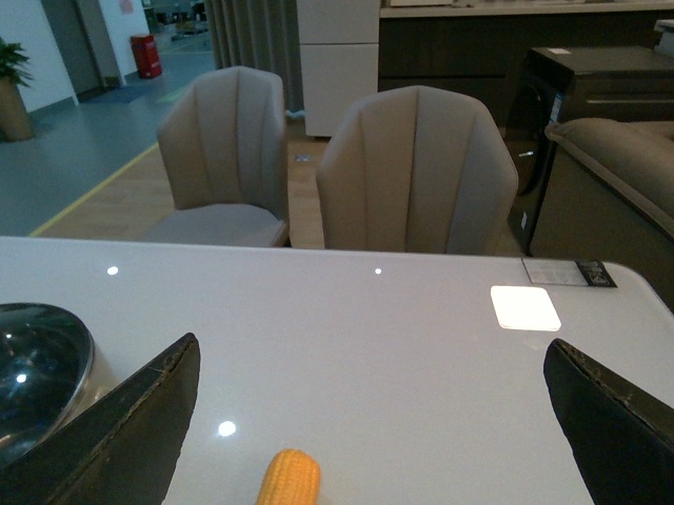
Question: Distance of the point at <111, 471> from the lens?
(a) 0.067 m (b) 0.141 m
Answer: a

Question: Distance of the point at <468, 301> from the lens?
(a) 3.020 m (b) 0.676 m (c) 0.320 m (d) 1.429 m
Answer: b

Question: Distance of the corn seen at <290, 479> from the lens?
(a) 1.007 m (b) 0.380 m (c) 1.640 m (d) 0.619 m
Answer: b

